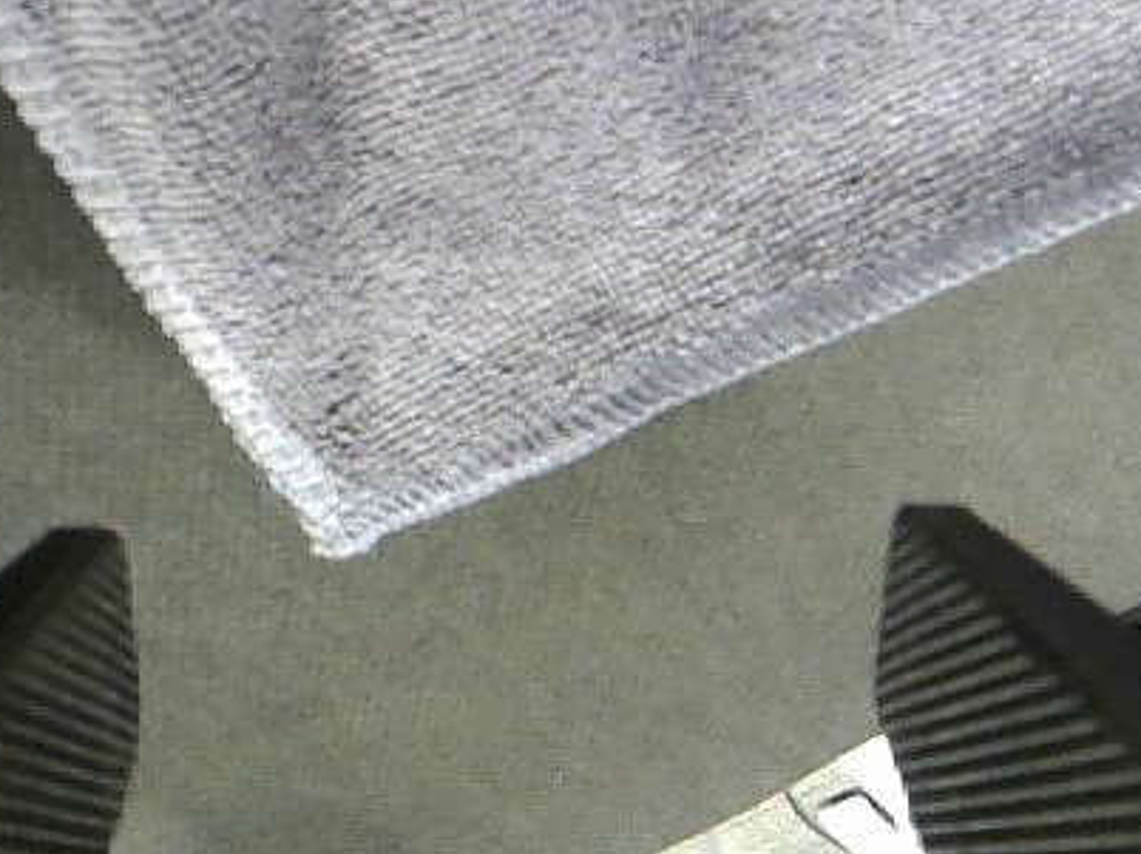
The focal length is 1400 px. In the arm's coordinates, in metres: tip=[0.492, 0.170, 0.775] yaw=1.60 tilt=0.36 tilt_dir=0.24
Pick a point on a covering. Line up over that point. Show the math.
Covering: pixel (361, 270)
Spot straight below the gripper: (464, 297)
Gap right in the picture ≈ -0.011 m
Gap up in the picture ≈ 0.004 m
Picture right, in the arm's axes = (cos(yaw), sin(yaw)) = (cos(1.60), sin(1.60)) = (-0.029, 1.000)
Picture up, in the arm's axes = (-sin(yaw), cos(yaw)) = (-1.000, -0.029)
Move = gap right × picture right + gap up × picture up = -0.011 × (-0.029, 1.000) + 0.004 × (-1.000, -0.029) = (-0.004, -0.011) m
Target = tip + move = (0.492, 0.170) + (-0.004, -0.011) = (0.488, 0.159) m
Length of the move = √((-0.004)² + (-0.011)²) = 0.012 m
Lined up to begin with (within 0.02 m)? 0.012 < 0.02, so yes
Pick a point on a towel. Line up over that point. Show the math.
Towel: pixel (674, 4)
Spot straight below the gripper: (464, 297)
Gap right in the picture ≈ 0.020 m
Gap up in the picture ≈ 0.034 m
Picture right, in the arm's axes = (cos(yaw), sin(yaw)) = (cos(1.60), sin(1.60)) = (-0.029, 1.000)
Picture up, in the arm's axes = (-sin(yaw), cos(yaw)) = (-1.000, -0.029)
Move = gap right × picture right + gap up × picture up = 0.020 × (-0.029, 1.000) + 0.034 × (-1.000, -0.029) = (-0.035, 0.019) m
Target = tip + move = (0.492, 0.170) + (-0.035, 0.019) = (0.457, 0.189) m
Length of the move = √((-0.035)² + 0.019²) = 0.040 m
Lined up to begin with (within 0.02 m)? 0.040 ≥ 0.02, so no
